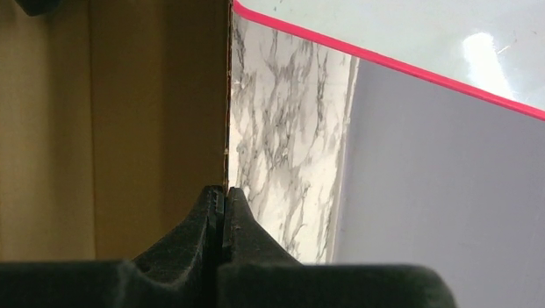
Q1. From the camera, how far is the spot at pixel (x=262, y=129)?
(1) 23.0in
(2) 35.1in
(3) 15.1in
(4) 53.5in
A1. 3

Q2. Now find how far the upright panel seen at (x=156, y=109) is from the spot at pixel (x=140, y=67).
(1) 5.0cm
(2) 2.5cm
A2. 2

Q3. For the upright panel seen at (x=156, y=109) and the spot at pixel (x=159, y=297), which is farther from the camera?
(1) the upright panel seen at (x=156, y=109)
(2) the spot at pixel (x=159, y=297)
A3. 1

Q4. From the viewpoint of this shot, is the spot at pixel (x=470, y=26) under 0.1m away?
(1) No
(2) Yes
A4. 1

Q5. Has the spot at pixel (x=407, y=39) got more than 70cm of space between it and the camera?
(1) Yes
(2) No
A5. 2

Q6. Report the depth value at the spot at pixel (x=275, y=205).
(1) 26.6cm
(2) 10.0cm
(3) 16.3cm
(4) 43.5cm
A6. 4

